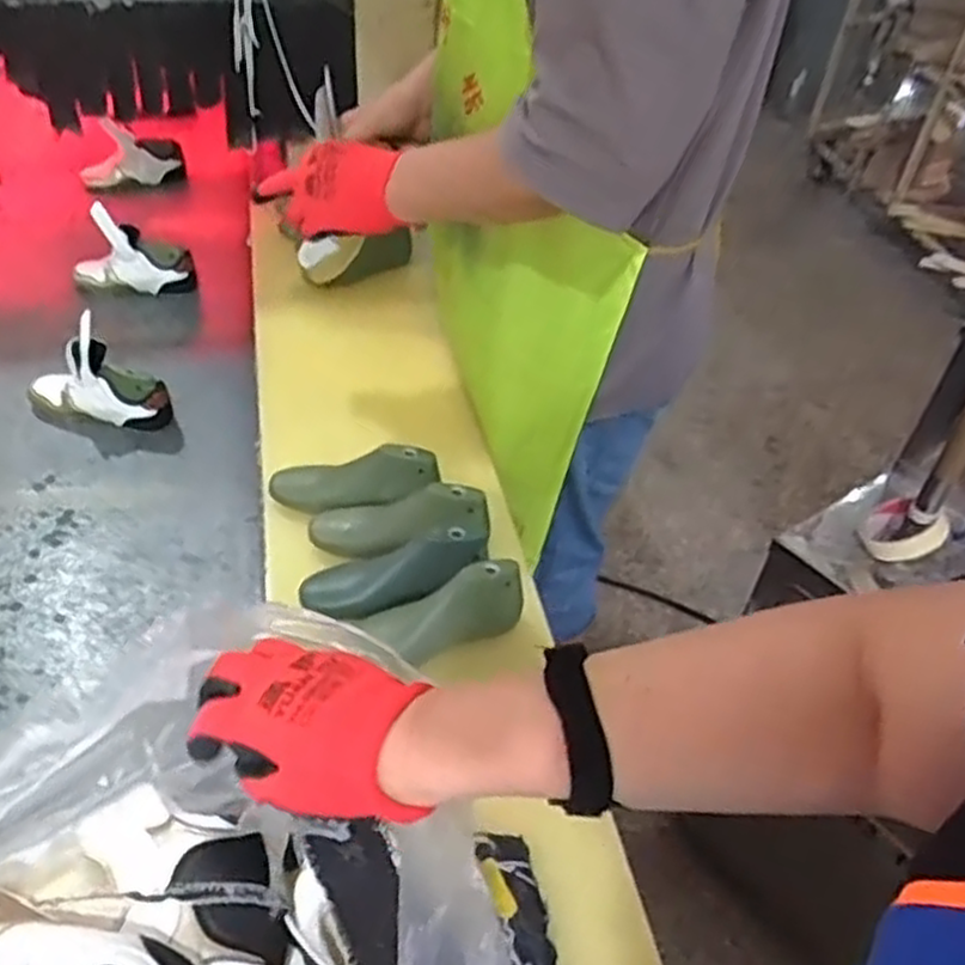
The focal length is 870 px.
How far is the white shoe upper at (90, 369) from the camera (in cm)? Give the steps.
Edges: (67, 340), (159, 430)
Actual size ≈ 16.1 cm
Size in the image = √((159 - 67)² + (430 - 340)²) = 129 px
Distance = focal length × actual size / size in the image = 870 × 16.1 / 129 = 108.6 cm
